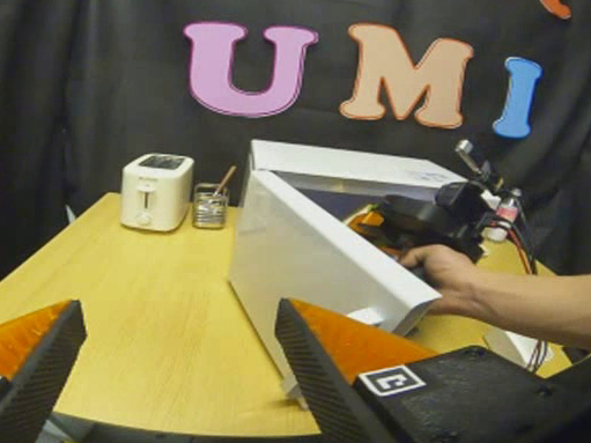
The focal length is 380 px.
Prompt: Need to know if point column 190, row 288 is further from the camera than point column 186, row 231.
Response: No

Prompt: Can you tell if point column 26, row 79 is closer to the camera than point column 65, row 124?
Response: Yes

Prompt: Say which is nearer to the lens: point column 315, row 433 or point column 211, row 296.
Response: Point column 315, row 433

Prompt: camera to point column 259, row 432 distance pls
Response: 34.1 cm

